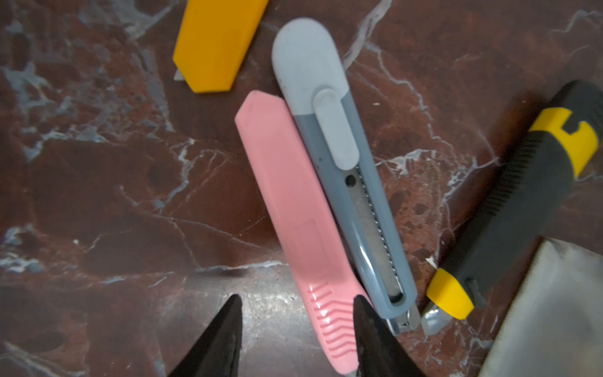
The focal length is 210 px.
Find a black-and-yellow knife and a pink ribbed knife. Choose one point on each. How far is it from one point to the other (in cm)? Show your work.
Black-and-yellow knife: pixel (478, 262), depth ≈ 12.2 cm
Pink ribbed knife: pixel (329, 287), depth ≈ 10.5 cm
Difference across the image ≈ 8.9 cm
Depth difference = 12.2 - 10.5 = 1.7 cm
Distance = √(difference across the image² + depth difference²) = √(8.9² + 1.7²) = 9.1 cm
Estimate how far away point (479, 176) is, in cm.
12.9
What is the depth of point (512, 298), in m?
0.155
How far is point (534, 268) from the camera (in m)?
0.150
